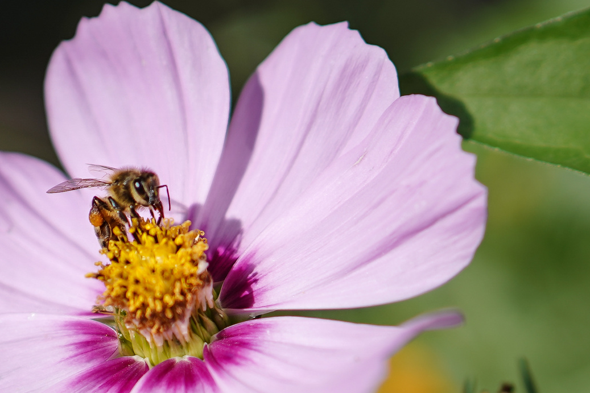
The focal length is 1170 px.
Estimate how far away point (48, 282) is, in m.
0.130
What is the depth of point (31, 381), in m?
0.118
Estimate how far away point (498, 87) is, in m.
0.108
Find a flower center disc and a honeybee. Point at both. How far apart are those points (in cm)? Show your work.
Flower center disc: pixel (158, 286), depth ≈ 12.1 cm
Honeybee: pixel (124, 189), depth ≈ 12.2 cm
Difference across the image ≈ 1.1 cm
Depth difference = 12.2 - 12.1 = 0.1 cm
Total distance = √(difference across the image² + depth difference²) = √(1.1² + 0.1²) = 1.1 cm
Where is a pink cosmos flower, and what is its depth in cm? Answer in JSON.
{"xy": [259, 253], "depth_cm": 12.1}
